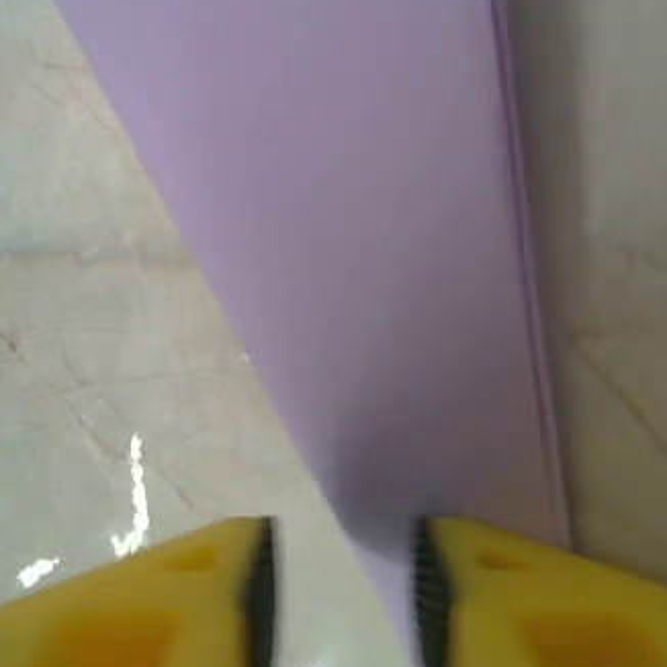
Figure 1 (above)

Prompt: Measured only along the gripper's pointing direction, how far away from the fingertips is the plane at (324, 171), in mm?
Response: 14 millimetres

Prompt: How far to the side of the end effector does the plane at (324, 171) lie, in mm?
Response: Left by 3 millimetres

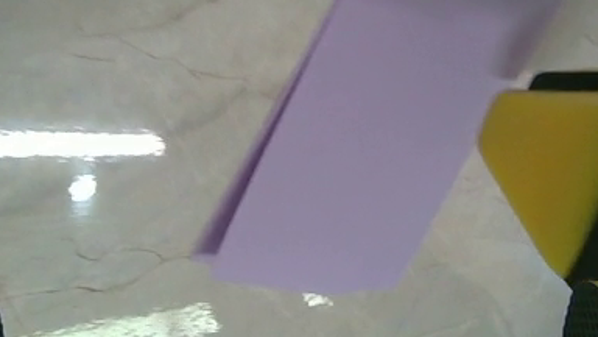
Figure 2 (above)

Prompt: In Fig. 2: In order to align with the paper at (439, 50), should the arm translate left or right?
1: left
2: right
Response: 2

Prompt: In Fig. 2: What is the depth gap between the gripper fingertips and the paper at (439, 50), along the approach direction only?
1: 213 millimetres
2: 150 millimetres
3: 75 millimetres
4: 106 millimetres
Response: 4

